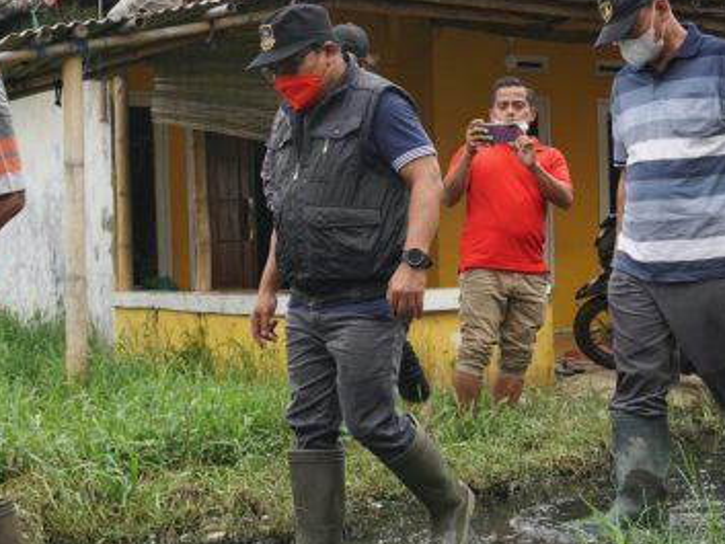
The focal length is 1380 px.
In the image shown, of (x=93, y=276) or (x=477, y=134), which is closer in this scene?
(x=477, y=134)

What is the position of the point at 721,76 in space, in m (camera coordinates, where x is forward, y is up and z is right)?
(4.84, 0.68, 1.26)

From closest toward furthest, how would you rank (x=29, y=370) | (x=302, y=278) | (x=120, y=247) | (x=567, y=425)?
1. (x=302, y=278)
2. (x=567, y=425)
3. (x=29, y=370)
4. (x=120, y=247)

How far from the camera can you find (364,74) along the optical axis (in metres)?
4.74

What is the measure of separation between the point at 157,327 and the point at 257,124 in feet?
6.21

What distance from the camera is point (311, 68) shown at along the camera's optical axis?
4.59m

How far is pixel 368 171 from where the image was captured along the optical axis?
180 inches

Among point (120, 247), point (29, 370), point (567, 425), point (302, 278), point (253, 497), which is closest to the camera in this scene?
point (302, 278)

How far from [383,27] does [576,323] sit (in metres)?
3.04

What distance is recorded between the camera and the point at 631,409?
4.97 metres

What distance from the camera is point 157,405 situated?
22.8 feet

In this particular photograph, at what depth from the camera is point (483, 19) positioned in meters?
10.3

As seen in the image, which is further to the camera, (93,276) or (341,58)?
(93,276)

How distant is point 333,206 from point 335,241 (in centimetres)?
12

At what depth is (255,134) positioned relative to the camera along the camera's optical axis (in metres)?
9.37

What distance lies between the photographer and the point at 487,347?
23.4 feet

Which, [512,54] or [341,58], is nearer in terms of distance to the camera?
[341,58]

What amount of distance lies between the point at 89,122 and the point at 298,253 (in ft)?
24.9

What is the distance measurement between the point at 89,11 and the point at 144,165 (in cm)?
148

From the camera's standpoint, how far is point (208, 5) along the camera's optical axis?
8.11m

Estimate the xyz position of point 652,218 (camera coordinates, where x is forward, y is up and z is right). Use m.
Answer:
(4.92, 0.19, 1.03)

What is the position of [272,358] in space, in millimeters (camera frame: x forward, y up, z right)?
(8833, -555, -581)

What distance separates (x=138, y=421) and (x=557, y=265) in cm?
701
